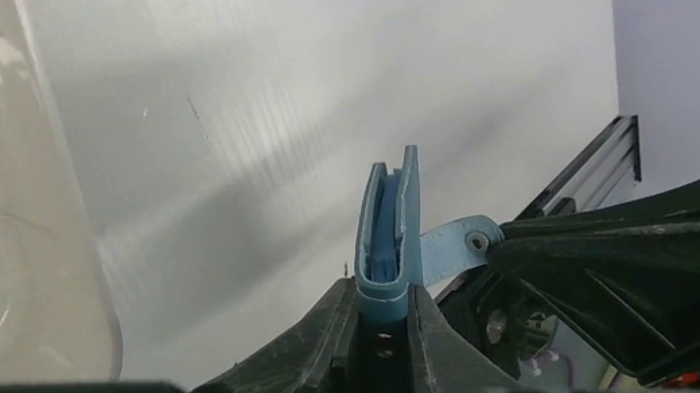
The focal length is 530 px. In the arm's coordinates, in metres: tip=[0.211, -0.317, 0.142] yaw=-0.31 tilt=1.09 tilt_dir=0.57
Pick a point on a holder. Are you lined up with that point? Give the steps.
Holder: at (388, 220)
Where the gripper would land if it went straight down: (163, 236)
Gap right in the picture ≈ -0.002 m
Gap up in the picture ≈ 0.019 m
Picture right, in the arm's axes = (cos(yaw), sin(yaw)) = (cos(-0.31), sin(-0.31)) = (0.952, -0.305)
Picture up, in the arm's axes = (-sin(yaw), cos(yaw)) = (0.305, 0.952)
Move = gap right × picture right + gap up × picture up = -0.002 × (0.952, -0.305) + 0.019 × (0.305, 0.952) = (0.004, 0.019) m
Target = tip + move = (0.211, -0.317) + (0.004, 0.019) = (0.215, -0.298) m
Distance to move = √(0.004² + 0.019²) = 0.019 m
Lined up (within 0.02 m)? 0.019 < 0.02, so yes
